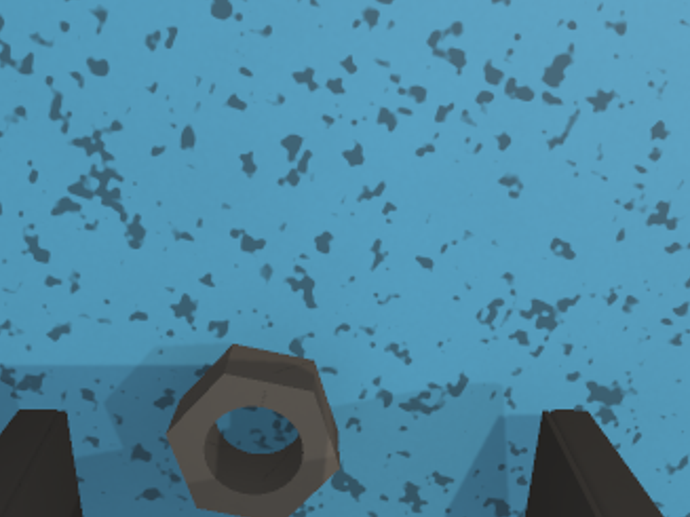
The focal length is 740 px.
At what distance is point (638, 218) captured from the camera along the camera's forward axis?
0.316ft

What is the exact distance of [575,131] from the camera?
0.093 metres

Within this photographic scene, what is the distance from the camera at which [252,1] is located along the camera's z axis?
8.8cm

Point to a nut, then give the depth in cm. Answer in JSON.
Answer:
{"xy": [245, 471], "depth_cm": 9.8}

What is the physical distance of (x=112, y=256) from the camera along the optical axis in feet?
0.312
